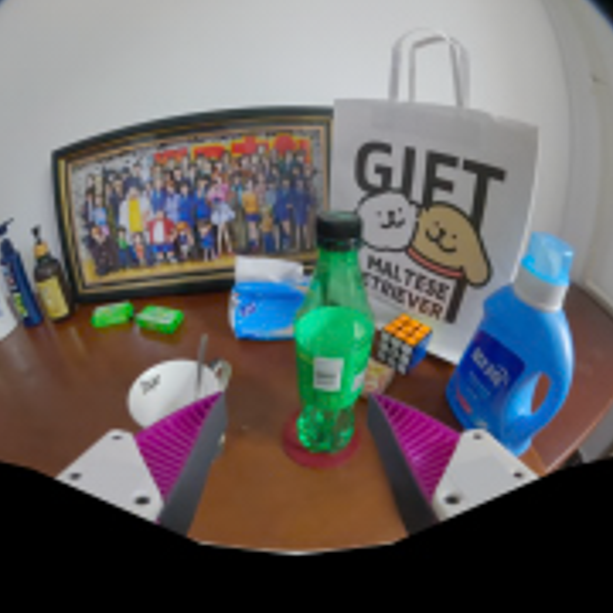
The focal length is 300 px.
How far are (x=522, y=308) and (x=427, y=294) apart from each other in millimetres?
181

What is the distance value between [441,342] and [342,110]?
0.374 metres

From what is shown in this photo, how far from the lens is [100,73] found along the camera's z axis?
0.356m

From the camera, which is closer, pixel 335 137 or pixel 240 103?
pixel 335 137

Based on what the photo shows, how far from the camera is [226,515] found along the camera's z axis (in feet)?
0.759

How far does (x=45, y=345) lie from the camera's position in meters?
0.412

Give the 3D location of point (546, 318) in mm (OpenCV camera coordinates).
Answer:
(215, 16, 200)

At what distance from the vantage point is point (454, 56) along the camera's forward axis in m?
0.214

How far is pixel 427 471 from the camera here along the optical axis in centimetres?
8.5

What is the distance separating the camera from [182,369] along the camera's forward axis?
0.958 feet

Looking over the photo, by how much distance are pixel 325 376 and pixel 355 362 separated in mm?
25

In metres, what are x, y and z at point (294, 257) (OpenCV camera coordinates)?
(-0.024, -0.101, 0.606)

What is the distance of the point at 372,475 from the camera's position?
0.901ft

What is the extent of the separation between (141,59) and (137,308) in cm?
53.9

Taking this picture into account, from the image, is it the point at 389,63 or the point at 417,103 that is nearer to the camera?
the point at 417,103

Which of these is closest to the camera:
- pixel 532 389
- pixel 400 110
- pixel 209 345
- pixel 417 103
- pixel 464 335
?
pixel 532 389

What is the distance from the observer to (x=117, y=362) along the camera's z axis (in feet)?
1.324

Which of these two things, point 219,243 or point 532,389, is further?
point 219,243

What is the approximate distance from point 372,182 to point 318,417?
32.0 cm

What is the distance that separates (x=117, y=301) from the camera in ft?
1.798

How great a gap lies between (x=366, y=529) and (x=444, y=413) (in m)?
0.183

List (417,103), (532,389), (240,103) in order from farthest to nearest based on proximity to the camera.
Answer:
(240,103)
(417,103)
(532,389)

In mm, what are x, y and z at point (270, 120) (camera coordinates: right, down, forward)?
(-65, -344, 475)
